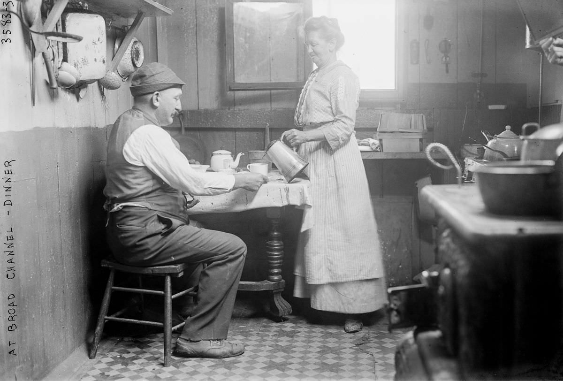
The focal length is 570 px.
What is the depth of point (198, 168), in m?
3.79
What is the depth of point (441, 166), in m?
1.88
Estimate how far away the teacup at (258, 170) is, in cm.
368.2
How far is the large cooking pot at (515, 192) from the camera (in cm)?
146.7
